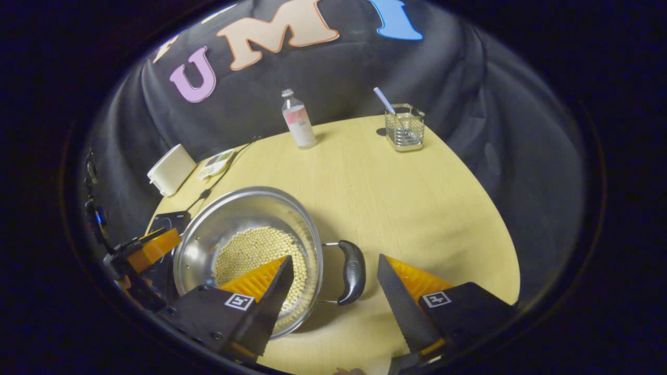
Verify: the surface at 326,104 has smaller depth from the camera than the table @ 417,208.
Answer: no
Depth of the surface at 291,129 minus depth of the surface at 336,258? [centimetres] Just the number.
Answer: 18.9
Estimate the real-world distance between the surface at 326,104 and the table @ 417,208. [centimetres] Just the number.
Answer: 49.8
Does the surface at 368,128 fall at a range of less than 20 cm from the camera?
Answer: no
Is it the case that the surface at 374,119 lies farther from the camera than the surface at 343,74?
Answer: yes
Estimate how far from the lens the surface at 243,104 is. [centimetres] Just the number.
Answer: 48.4
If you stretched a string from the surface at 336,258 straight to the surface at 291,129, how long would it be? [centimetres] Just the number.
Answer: 37.4
